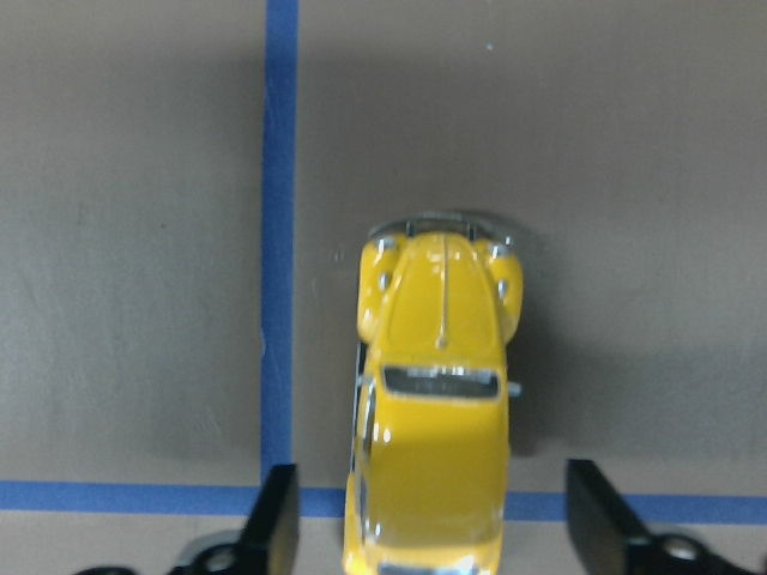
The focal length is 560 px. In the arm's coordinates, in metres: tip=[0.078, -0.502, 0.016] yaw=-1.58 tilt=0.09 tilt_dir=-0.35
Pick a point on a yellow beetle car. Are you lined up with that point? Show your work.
Yellow beetle car: at (440, 274)
Spot straight below the gripper: (429, 488)
Error right in the image: about 0.003 m
Error up in the image: about 0.062 m
Image right, in the arm's axes = (cos(yaw), sin(yaw)) = (cos(-1.58), sin(-1.58)) = (-0.009, -1.000)
Image up, in the arm's axes = (-sin(yaw), cos(yaw)) = (1.000, -0.009)
Move = error right * image right + error up * image up = 0.003 * (-0.009, -1.000) + 0.062 * (1.000, -0.009) = (0.062, -0.004) m
Goal = tip + move = (0.078, -0.502) + (0.062, -0.004) = (0.140, -0.506) m
Length of the move = sqrt(0.062^2 + (-0.004)^2) = 0.062 m
Lined up (within 0.02 m)? 0.062 >= 0.02, so no
